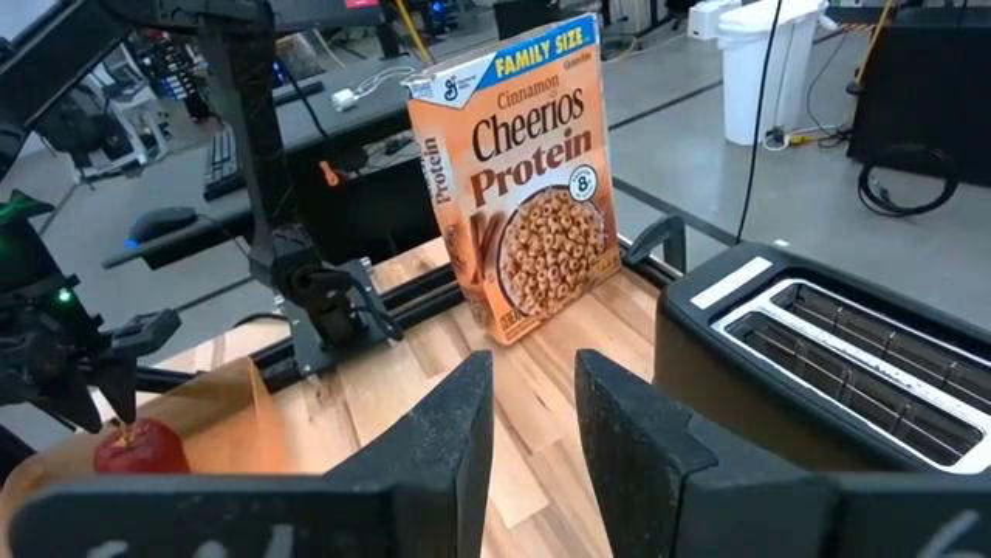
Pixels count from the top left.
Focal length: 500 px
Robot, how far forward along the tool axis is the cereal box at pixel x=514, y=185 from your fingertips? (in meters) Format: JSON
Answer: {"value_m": 0.428}
